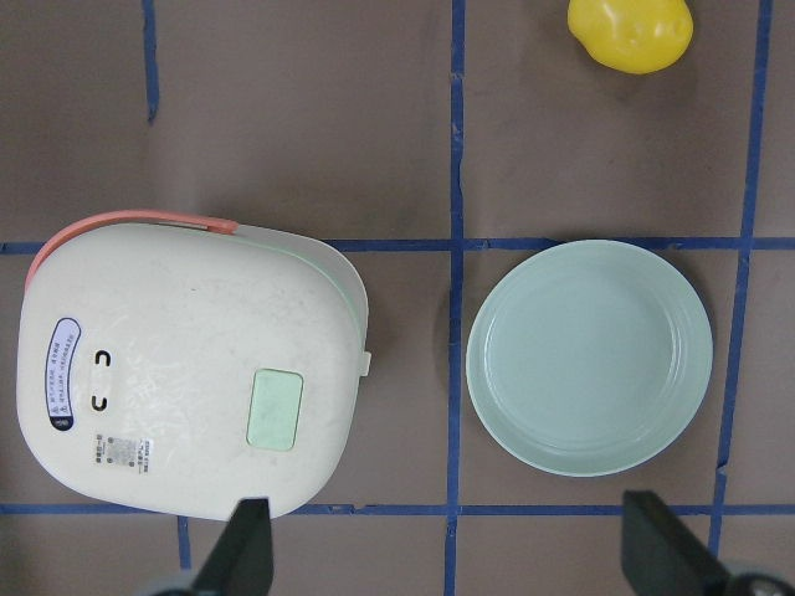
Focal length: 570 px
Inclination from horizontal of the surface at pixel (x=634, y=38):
25°
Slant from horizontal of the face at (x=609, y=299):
3°
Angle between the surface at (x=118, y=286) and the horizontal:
9°
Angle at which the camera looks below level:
80°
